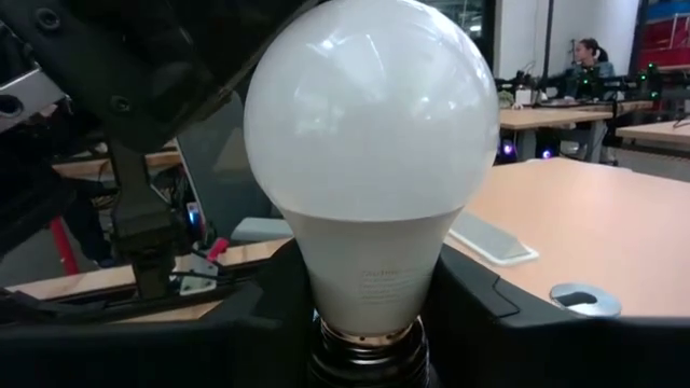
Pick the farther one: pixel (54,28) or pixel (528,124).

Pixel (528,124)

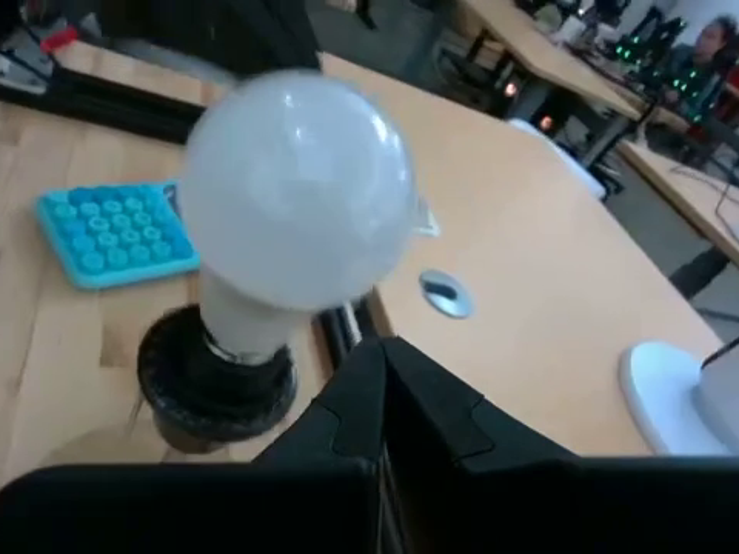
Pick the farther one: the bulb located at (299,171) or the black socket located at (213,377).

The black socket

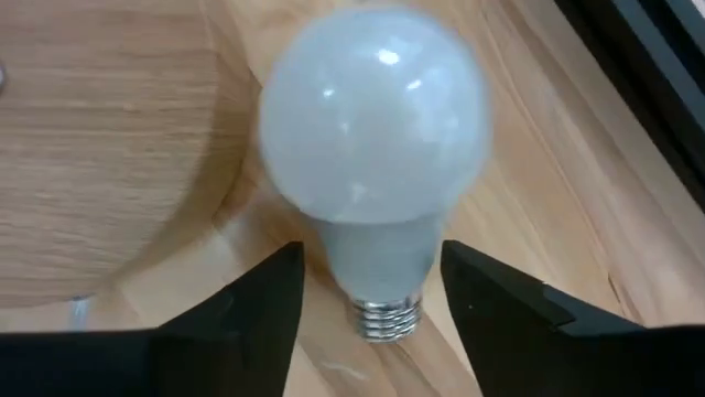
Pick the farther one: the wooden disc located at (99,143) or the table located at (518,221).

The table

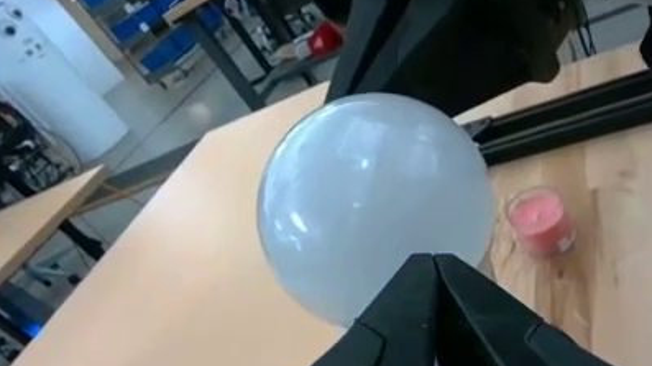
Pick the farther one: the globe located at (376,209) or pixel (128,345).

Pixel (128,345)

